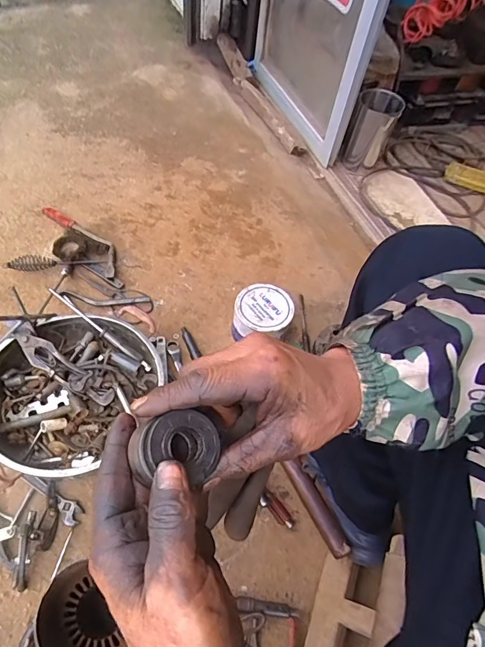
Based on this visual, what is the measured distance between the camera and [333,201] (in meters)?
1.368

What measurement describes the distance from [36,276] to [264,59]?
147.8 cm

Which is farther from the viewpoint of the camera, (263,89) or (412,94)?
(263,89)

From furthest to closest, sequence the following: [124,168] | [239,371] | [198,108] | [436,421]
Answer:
[198,108], [124,168], [436,421], [239,371]

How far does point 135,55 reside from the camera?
1697 mm

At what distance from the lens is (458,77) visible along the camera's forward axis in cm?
158.5

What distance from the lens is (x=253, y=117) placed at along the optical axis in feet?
5.180

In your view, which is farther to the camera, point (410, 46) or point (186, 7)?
point (186, 7)

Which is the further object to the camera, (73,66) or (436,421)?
(73,66)

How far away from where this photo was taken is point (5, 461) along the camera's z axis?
0.574 meters

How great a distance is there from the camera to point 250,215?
3.842 feet

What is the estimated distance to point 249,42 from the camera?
6.155 feet

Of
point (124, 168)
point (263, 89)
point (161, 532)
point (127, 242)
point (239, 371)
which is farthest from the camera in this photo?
point (263, 89)

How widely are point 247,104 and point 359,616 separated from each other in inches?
65.41

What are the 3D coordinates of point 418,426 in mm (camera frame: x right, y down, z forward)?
(119, 72, 281)

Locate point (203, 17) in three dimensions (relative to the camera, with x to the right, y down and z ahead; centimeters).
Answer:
(-17.4, -128.9, 182.6)

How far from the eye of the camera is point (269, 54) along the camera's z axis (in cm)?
182.6

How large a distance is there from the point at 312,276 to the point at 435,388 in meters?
0.801

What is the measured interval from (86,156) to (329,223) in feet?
2.523

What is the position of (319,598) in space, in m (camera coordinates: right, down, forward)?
(0.123, 0.448, 0.634)

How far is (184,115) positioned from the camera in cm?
149.7

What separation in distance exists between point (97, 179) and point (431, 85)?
1243mm

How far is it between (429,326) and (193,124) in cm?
139.8
